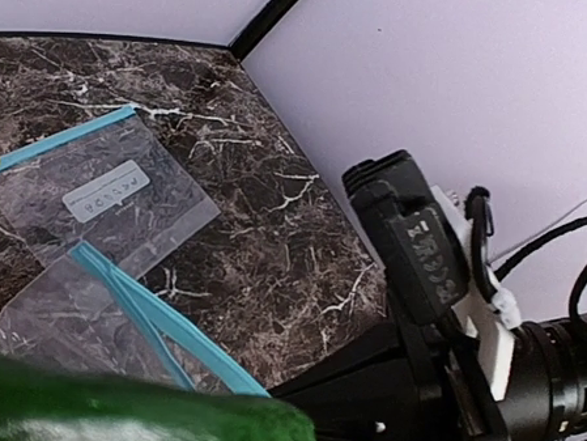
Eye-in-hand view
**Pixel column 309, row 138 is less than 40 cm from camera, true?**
No.

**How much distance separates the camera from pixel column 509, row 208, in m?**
0.677

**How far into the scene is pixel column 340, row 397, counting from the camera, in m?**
0.161

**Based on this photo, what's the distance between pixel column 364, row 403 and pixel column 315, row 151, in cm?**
71.3

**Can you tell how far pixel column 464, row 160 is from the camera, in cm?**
70.2

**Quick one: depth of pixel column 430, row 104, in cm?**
71.4

